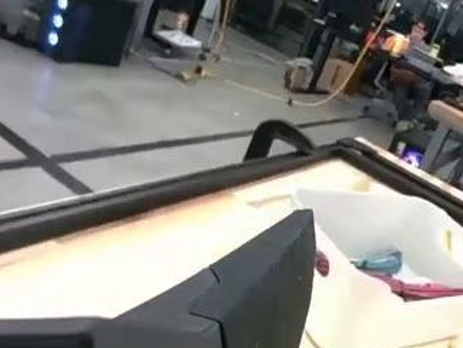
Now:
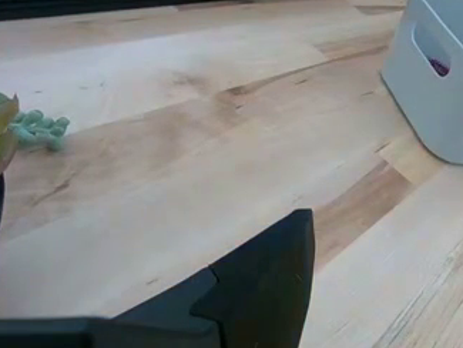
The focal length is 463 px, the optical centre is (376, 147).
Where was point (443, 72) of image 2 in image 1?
[325, 271]
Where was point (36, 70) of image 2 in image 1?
out of view
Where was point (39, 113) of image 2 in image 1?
out of view
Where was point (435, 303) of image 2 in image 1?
out of view
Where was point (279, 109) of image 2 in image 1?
hidden
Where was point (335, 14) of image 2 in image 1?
[226, 216]
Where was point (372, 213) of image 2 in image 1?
out of view
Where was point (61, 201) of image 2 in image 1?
out of view
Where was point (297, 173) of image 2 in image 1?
out of view
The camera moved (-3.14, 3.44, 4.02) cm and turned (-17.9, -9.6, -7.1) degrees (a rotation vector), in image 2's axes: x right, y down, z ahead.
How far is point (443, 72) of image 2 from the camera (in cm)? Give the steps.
Same point in image 1: (325, 271)
Lens distortion: small
With the camera's turn undone = (325, 271) rotated by (17.9, 9.6, 7.1) degrees = (398, 121)
Parallax in y = 121 − 72 = 49 px
Pixels from centre = 121 − 147 = -26 px
Depth = (focal length × move down − pixels from centre × move ahead) ÷ parallax = (463 × 3.44 − (-26) × 4.02) ÷ 49 = (1592.72 − (-104.52)) ÷ 49 = 1697.24 ÷ 49 = 34.6 cm
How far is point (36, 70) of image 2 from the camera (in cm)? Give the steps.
Same point in image 1: out of view, so can't triangulate
Estimated depth ≈ 24.2 cm
